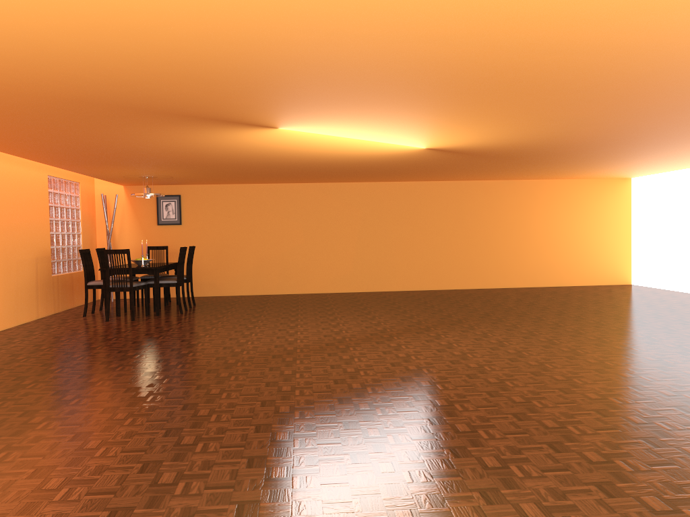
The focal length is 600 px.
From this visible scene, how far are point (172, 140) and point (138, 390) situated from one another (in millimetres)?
2197

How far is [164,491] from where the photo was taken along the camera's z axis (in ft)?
7.07

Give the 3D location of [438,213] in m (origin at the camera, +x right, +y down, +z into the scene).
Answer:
(1.48, -0.72, 9.40)

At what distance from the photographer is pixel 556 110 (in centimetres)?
402

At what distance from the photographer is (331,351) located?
15.4ft

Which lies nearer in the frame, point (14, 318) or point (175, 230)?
point (14, 318)

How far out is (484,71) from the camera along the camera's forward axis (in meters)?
2.99

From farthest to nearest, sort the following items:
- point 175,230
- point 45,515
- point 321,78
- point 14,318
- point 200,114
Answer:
point 175,230
point 14,318
point 200,114
point 321,78
point 45,515

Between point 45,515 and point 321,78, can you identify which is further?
point 321,78

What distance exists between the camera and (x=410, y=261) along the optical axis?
939cm

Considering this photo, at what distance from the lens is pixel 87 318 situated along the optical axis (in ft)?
22.8

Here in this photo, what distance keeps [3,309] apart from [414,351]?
4.35 metres

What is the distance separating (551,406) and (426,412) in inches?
26.1

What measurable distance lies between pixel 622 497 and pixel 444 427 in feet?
2.96

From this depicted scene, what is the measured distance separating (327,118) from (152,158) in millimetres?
2602

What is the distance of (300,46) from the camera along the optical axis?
8.29 ft

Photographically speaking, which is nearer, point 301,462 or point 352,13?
point 352,13

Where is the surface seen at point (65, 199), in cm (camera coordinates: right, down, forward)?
(-370, -78, 792)

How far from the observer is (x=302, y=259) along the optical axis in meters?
9.27

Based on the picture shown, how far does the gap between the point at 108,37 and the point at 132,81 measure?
68cm

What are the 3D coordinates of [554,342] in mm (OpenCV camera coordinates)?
(1704, 681, 4852)

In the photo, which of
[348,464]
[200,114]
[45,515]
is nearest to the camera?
[45,515]

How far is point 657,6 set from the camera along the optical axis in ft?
7.08
